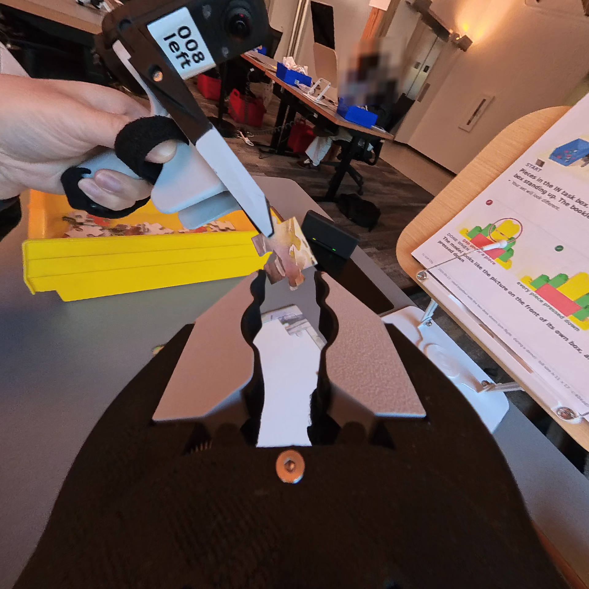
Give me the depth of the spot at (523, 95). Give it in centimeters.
Roughly 484.1 cm.
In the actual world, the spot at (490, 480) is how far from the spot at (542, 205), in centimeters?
34.6 cm
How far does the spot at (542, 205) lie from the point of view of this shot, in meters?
Looks like 0.271 m.
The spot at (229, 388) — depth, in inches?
That's 2.8 in.
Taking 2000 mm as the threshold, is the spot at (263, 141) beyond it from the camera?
yes
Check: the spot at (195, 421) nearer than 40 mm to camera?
no
